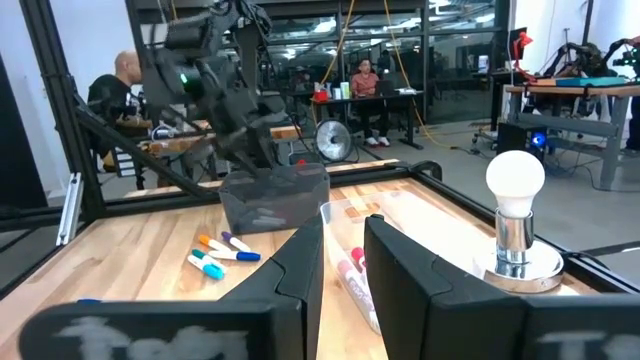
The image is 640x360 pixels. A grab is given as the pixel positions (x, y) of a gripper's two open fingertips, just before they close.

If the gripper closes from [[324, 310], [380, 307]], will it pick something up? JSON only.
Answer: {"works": false, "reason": "off_balance"}

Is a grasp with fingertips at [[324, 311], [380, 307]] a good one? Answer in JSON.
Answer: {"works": false, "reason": "off_balance"}

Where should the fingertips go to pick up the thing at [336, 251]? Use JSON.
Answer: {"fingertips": [[330, 277], [369, 274]]}

